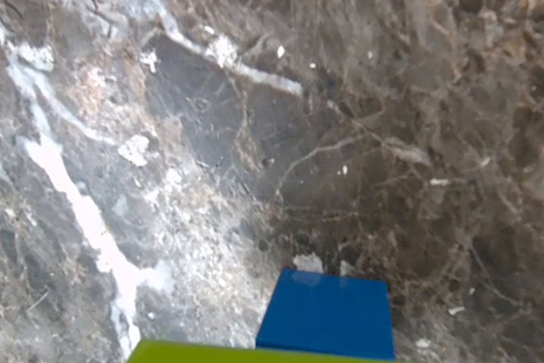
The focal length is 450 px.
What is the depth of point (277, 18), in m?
0.123
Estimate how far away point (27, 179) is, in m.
0.147
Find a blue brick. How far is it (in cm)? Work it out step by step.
Position in the image: (326, 313)
Opposite edges: (267, 308), (390, 320)
Size in pixels = √((390 − 267)² + (320 − 308)²) = 124 px
Real size ≈ 3.2 cm
Distance from the camera = focal length × real size / size in pixels = 450 × 3.2 / 124 = 11.6 cm
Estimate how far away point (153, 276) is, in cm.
14.7
